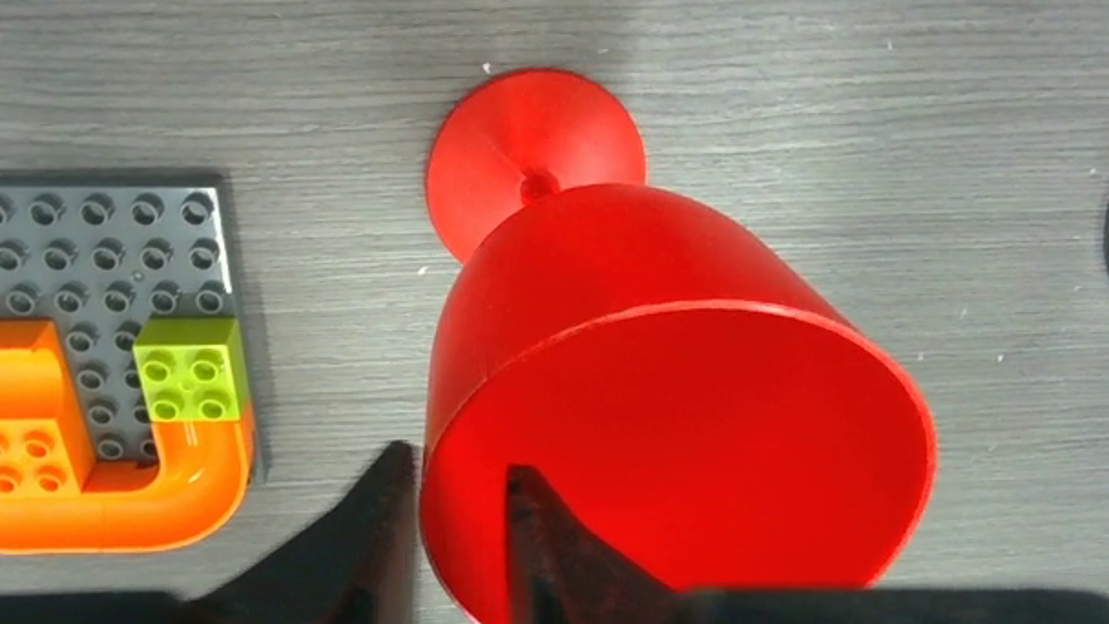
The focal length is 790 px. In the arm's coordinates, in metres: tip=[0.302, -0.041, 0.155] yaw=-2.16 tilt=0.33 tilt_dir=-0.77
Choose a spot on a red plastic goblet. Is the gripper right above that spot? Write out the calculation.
Red plastic goblet: at (673, 411)
Going straight down, the gripper lands at: (461, 473)
Offset right in the picture: about 0.048 m
Offset up in the picture: about -0.003 m
Picture right, in the arm's axes = (cos(yaw), sin(yaw)) = (cos(-2.16), sin(-2.16)) = (-0.556, -0.831)
Picture up, in the arm's axes = (-sin(yaw), cos(yaw)) = (0.831, -0.556)
Move = offset right * picture right + offset up * picture up = 0.048 * (-0.556, -0.831) + (-0.003) * (0.831, -0.556) = (-0.029, -0.038) m
New position = tip + move = (0.302, -0.041) + (-0.029, -0.038) = (0.273, -0.079) m
Distance to move = sqrt((-0.029)^2 + (-0.038)^2) = 0.048 m
Lined up (within 0.02 m)? 0.048 >= 0.02, so no
